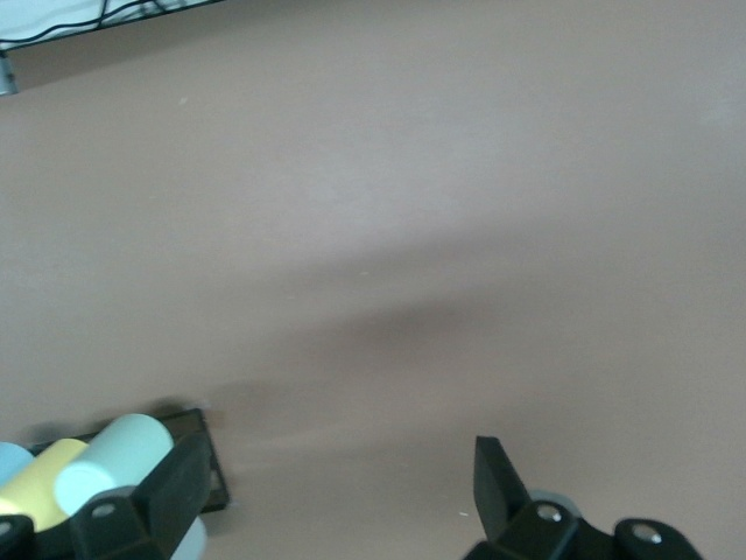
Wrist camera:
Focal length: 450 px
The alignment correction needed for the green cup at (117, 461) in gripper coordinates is 223 mm left and 132 mm down.
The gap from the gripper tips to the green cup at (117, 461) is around 348 mm.
